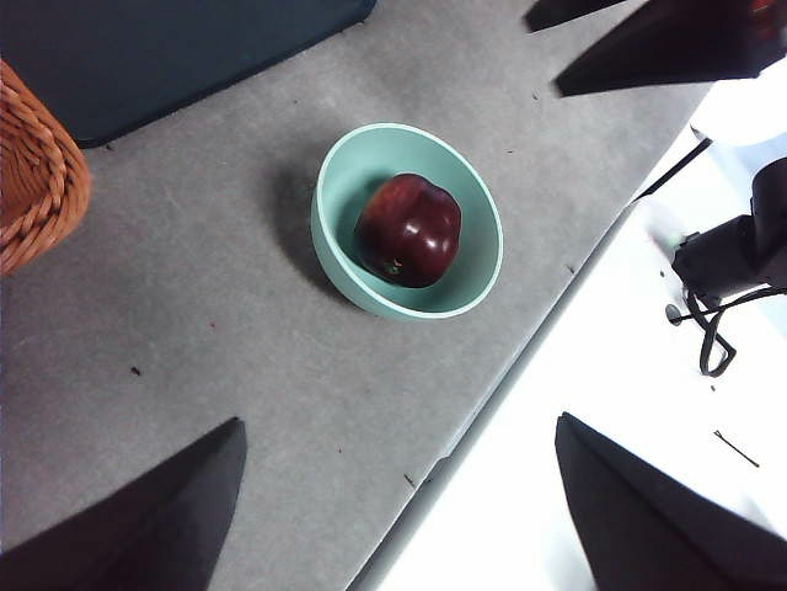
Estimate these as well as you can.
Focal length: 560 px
(1) Could you work out how the teal bowl at (x=381, y=150) must move to reach the dark maroon plum at (x=408, y=227), in terms of the camera's left/right, up/down and forward/back?
[A] 1.6cm to the right, 5.1cm down and 3.1cm back
[B] 1.6cm to the right, 5.1cm up and 3.1cm back
Solution: A
(2) would the teal bowl at (x=381, y=150) travel farther from the camera or closer to it on its way to the wicker basket at (x=44, y=177)?
[A] closer
[B] farther
Solution: A
(3) Given the wicker basket at (x=44, y=177), is the dark maroon plum at (x=408, y=227) left or right of it in the image?
[A] left
[B] right
Solution: B
